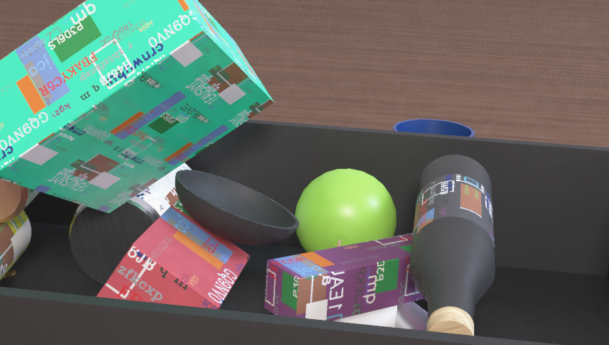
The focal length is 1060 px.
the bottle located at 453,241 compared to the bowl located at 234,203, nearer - The bottle
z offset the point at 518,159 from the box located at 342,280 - 154 mm
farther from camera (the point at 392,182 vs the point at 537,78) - The point at 537,78
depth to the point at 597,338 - 836 mm
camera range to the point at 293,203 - 977 mm
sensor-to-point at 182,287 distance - 697 mm
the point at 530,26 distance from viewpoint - 2149 mm
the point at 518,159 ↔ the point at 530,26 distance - 1279 mm
